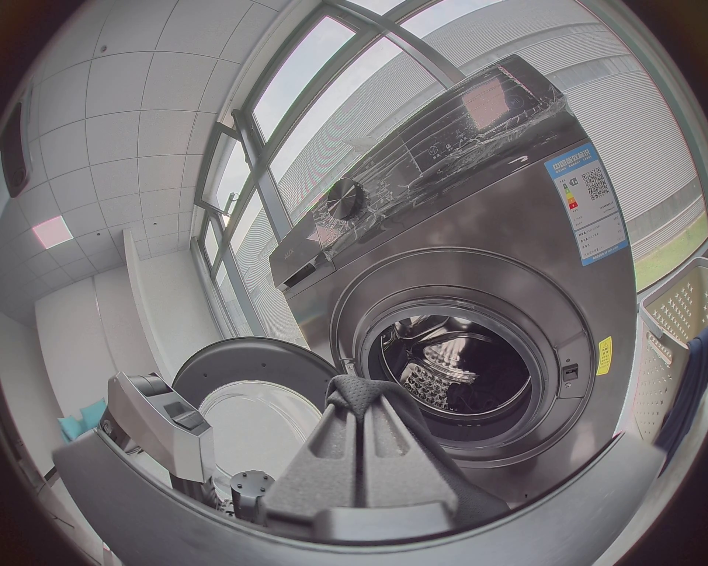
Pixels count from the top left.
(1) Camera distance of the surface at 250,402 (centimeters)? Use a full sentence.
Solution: Measured from the camera, the surface at 250,402 is 30.3 centimeters away.
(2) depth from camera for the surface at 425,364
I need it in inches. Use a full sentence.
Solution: The range from the camera to the surface at 425,364 is 23.8 inches.
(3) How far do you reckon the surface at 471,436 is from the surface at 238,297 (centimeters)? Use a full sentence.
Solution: In the real scene, the surface at 471,436 and the surface at 238,297 are separated by 292.9 centimeters, point to point.
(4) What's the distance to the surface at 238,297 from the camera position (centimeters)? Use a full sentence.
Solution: The camera sees the surface at 238,297 at a depth of 249.1 centimeters.
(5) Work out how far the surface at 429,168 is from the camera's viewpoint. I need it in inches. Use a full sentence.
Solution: The depth of the surface at 429,168 is 7.1 inches.
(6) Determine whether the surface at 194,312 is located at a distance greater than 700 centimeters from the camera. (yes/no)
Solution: no
